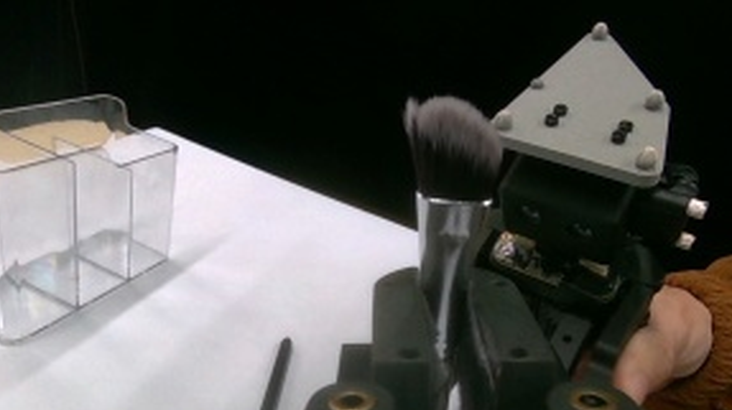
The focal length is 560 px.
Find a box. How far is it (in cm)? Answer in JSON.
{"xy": [39, 182], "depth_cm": 26.3}
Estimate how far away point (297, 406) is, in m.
0.31
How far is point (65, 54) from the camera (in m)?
0.99
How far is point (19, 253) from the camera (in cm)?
27.1
